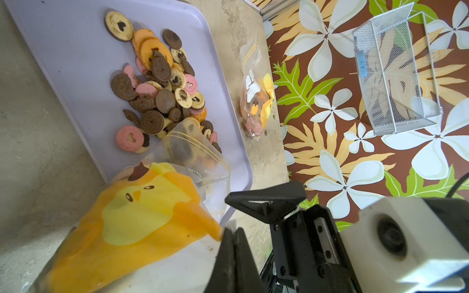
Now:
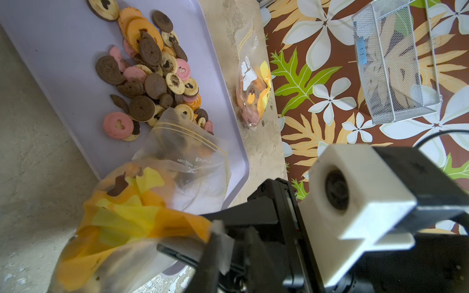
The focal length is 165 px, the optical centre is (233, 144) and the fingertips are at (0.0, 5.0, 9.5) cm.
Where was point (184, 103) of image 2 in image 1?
[191, 116]
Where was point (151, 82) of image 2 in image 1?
[161, 97]
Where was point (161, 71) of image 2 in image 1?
[170, 86]
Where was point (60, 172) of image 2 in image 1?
[76, 184]
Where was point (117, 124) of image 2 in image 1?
[129, 138]
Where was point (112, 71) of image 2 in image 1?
[125, 87]
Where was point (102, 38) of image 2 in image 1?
[117, 57]
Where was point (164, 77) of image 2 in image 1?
[173, 92]
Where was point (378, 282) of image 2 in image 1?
out of view
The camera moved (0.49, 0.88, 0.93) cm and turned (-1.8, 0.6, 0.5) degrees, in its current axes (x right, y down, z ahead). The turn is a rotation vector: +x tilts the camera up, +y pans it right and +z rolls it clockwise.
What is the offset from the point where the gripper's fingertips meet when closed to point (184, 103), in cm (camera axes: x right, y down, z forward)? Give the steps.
Same point in image 1: (191, 116)
Lens distortion: small
Corrected for the turn = (191, 116) rotated by (1.8, -0.6, -0.5) degrees = (189, 111)
Parallax in y = 111 - 103 = 8 px, too small to triangulate
Depth ≈ 26.3 cm
Right of the camera ≈ -7.9 cm
Down from the camera ≈ -6.2 cm
From the fingertips = (right, down, depth) - fingertips = (-7.9, -6.2, 26.3) - (0.0, 5.0, 9.5) = (-7.9, -11.2, 16.8) cm
Would the fingertips close on that exact spot? no
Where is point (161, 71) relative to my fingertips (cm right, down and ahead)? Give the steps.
Same point in image 1: (170, 86)
Lens distortion: small
Corrected for the turn = (170, 86) rotated by (1.8, -0.6, -0.5) degrees = (167, 80)
Parallax in y = 80 - 71 = 9 px, too small to triangulate
Depth ≈ 23.0 cm
Right of the camera ≈ -10.0 cm
Down from the camera ≈ -9.6 cm
From the fingertips = (right, down, depth) - fingertips = (-10.0, -9.6, 23.0) - (0.0, 5.0, 9.5) = (-10.0, -14.6, 13.5) cm
Would the fingertips close on that exact spot? no
